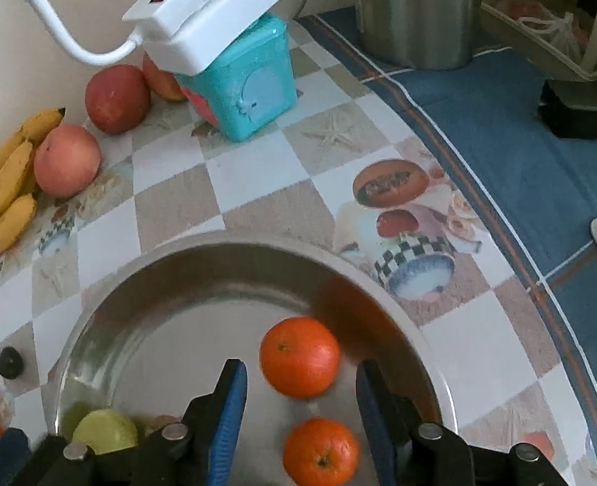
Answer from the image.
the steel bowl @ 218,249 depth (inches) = 7.3
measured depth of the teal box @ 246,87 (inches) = 8.8
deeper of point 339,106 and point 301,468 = point 339,106
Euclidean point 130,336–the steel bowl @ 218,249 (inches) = 3.4
